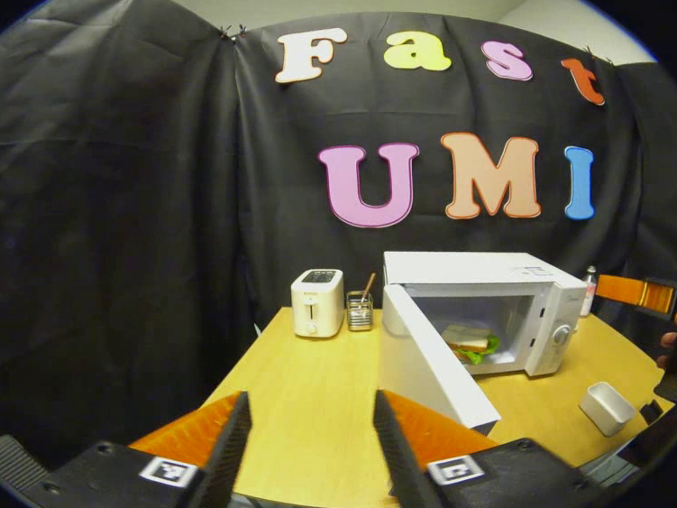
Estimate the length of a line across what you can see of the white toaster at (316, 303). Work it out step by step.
True size ≈ 13.1 cm
Opposite edges: (292, 304), (343, 302)
Apparent size = √((343 − 292)² + (304 − 302)²) = 51 px
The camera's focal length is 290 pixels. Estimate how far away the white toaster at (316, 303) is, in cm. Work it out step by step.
Depth = focal length × true size ÷ apparent size = 290 × 13.1 ÷ 51 = 74.5 cm
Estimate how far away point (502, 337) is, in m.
0.522
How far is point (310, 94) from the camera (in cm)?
80.6
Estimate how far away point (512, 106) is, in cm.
64.0
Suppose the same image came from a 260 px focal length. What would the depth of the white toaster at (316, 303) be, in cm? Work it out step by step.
Depth = focal length × true size ÷ apparent size = 260 × 13.1 ÷ 51 = 66.8 cm
